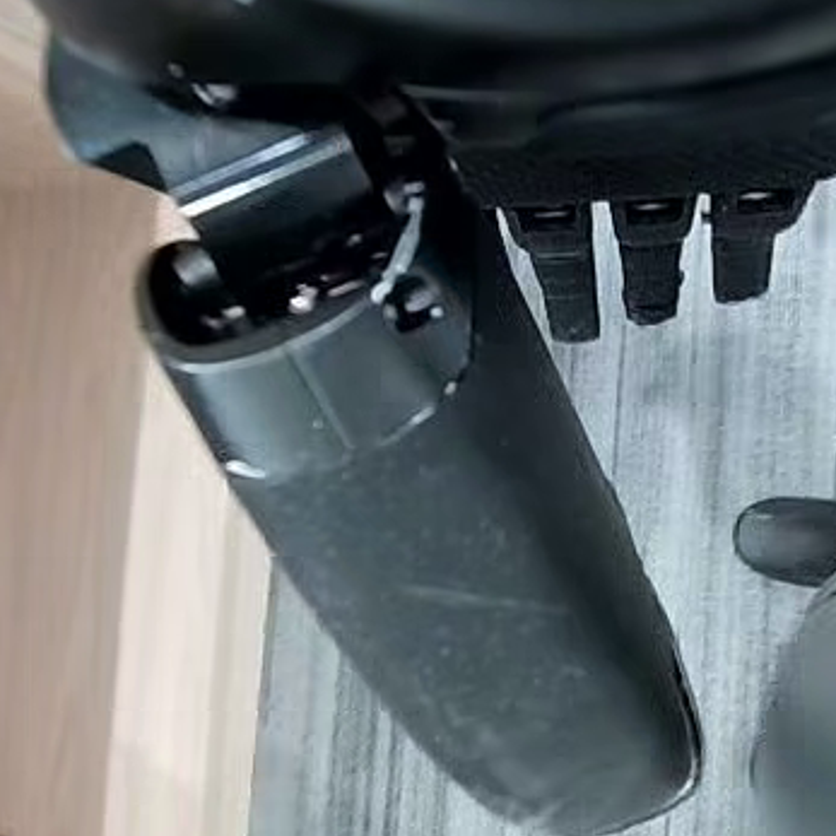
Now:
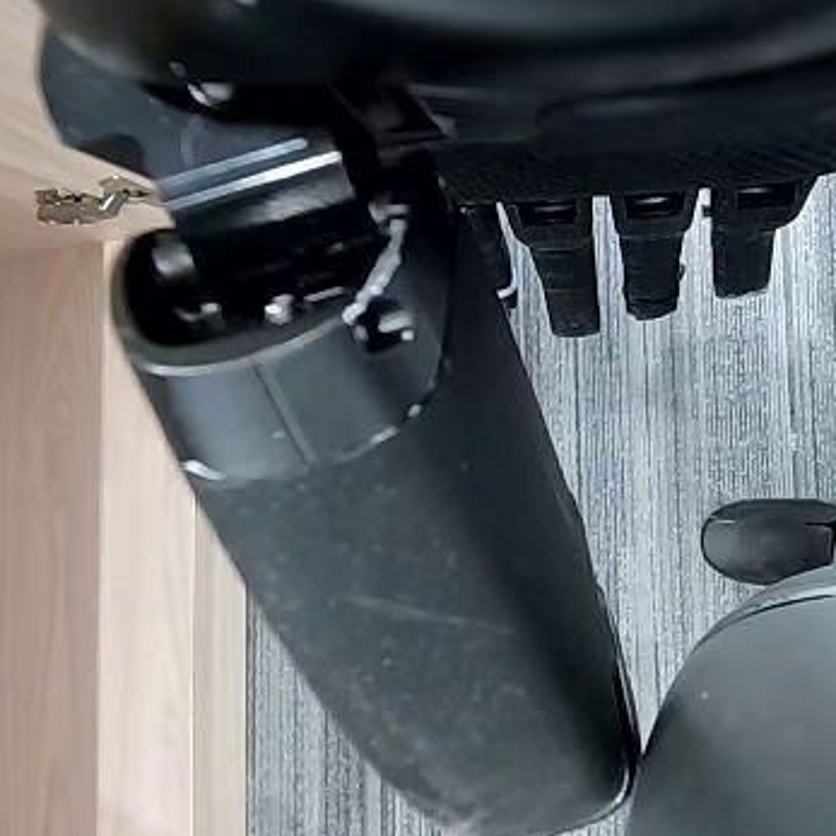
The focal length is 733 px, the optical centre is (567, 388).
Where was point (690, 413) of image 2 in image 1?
[734, 404]
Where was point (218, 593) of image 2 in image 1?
[242, 552]
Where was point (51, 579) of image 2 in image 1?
[82, 513]
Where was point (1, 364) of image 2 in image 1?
[47, 296]
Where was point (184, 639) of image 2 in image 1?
[209, 584]
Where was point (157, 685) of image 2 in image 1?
[179, 627]
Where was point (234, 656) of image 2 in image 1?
[255, 606]
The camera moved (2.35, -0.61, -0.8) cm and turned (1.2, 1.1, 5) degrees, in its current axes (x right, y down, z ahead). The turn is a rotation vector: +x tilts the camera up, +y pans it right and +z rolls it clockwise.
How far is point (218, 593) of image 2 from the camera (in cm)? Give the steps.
In image 1: (242, 552)
Lens distortion: small
Corrected for the turn = (242, 552) rotated by (-1.2, -1.1, -5) degrees = (240, 598)
Shift in x = 240 - 218 = 22 px
Pixels from centre = 240 - 567 = -327 px
Depth = (focal length * move right - pixels from centre * move ahead) / shift = (733 * 2.35 - (-327) * (-0.8)) / 22 = (1722.55 - 261.6) / 22 = 1460.95 / 22 = 66.4 cm
